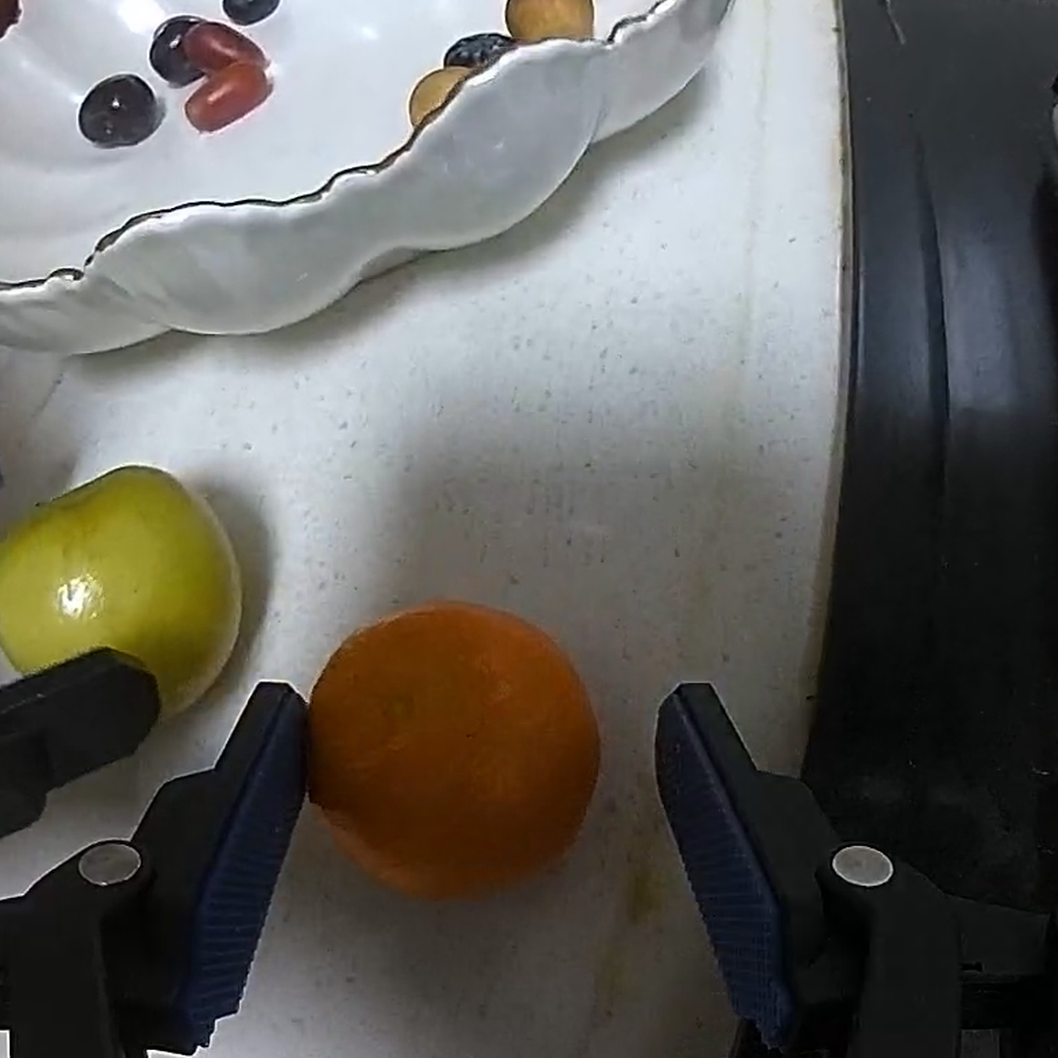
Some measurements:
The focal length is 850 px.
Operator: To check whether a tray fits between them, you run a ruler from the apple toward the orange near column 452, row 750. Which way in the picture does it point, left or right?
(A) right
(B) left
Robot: A
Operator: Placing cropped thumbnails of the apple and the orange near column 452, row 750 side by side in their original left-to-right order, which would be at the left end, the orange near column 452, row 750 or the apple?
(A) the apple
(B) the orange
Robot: A
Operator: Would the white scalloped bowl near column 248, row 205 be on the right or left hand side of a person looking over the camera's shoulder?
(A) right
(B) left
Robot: B
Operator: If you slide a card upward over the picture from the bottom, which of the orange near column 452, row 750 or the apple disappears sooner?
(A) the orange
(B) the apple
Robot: A
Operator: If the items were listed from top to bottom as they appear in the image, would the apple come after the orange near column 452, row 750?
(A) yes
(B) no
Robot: B
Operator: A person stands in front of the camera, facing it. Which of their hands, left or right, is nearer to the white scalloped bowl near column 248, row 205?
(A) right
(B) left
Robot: A
